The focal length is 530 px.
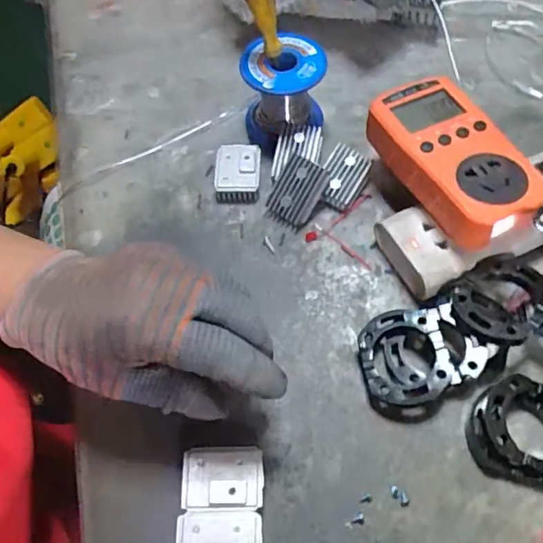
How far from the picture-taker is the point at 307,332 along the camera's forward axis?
352 mm

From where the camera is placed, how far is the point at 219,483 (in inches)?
11.50

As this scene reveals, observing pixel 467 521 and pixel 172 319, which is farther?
pixel 467 521

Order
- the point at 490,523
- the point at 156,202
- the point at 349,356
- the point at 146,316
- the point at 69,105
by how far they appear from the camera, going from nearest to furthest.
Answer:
the point at 146,316 → the point at 490,523 → the point at 349,356 → the point at 156,202 → the point at 69,105

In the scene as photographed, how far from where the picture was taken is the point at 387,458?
309 millimetres

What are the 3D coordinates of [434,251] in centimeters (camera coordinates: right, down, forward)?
(10.6, -1.3, 34.4)

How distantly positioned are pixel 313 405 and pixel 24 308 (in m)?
0.174

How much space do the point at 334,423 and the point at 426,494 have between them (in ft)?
0.210

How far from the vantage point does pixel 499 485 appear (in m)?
0.301

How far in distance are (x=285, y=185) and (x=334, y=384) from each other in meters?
0.147

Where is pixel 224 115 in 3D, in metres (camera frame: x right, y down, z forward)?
(-0.040, -0.133, 0.448)

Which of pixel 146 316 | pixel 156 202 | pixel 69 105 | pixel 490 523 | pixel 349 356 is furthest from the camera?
pixel 69 105

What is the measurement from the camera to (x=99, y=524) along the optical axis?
299mm

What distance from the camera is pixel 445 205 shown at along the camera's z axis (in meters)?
0.337

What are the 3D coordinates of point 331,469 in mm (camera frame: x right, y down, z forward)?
(35, 115, 308)

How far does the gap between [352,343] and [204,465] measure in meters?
0.121

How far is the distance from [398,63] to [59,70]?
0.304 m

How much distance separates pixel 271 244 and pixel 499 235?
15.2 cm

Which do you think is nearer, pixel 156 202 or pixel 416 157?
pixel 416 157

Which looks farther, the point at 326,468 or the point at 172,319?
the point at 326,468

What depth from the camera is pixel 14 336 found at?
278mm

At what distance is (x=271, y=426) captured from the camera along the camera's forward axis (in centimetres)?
32.1

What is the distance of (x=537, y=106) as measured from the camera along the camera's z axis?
0.439 m
